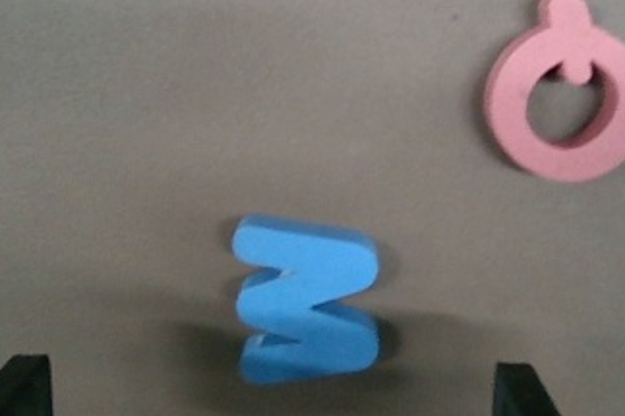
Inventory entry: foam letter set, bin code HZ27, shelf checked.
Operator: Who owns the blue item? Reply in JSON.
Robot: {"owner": null, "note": "can't tell from the photo"}
Operator: To aim at the blue zigzag letter seen at (x=306, y=300), where should the TCP go, across and up or down (inches)?
Robot: 0.3 inches to the right and 0.8 inches up, roughly.
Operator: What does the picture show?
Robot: A blue zigzag-shaped letter and a pink ring-shaped letter, cut off at the edge, lie on a plain grey-brown surface, with dark gripper tips at the bottom corners.
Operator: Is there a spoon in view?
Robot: No, there is no spoon in view.
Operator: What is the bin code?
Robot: The bin code is HZ27.
